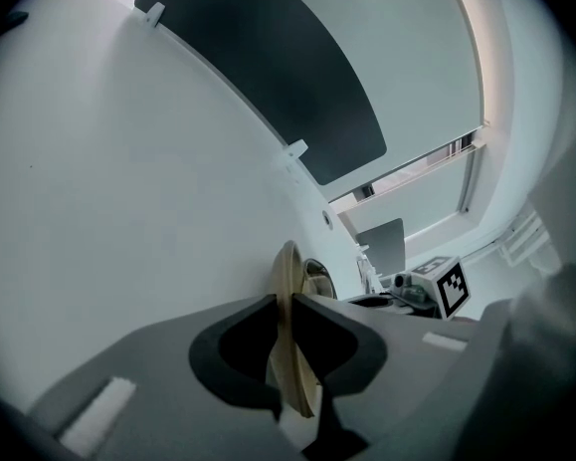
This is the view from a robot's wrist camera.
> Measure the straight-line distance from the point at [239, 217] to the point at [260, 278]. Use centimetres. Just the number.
7.3
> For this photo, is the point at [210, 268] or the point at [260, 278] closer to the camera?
point at [210, 268]
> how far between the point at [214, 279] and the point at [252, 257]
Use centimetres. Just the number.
5.2
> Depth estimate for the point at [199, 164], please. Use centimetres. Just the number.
14.3
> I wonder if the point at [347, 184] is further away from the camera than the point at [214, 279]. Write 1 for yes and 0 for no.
1
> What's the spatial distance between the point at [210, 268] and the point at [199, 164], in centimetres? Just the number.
11.2
